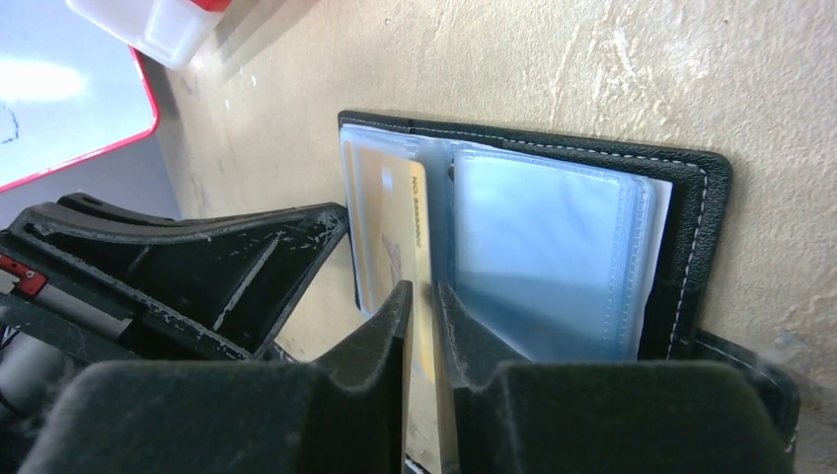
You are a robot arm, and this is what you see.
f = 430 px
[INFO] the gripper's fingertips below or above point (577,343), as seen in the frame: above
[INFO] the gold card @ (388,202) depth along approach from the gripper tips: 4 centimeters
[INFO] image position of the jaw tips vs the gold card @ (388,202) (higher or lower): lower
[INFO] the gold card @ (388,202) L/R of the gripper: left
